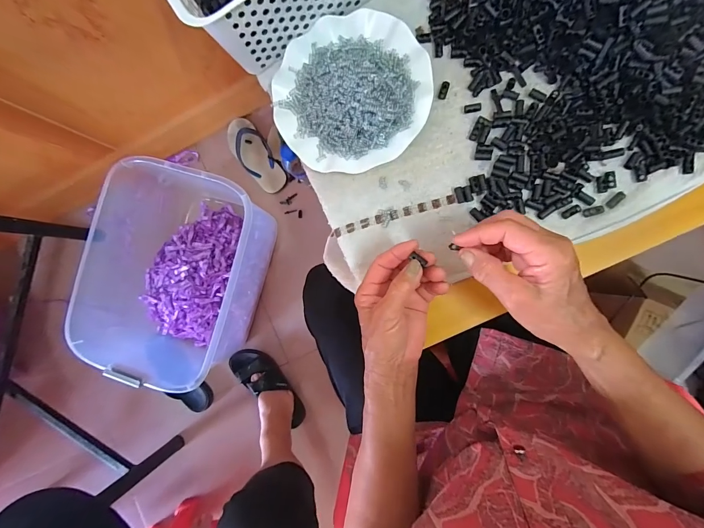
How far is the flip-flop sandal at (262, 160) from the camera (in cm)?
93.7
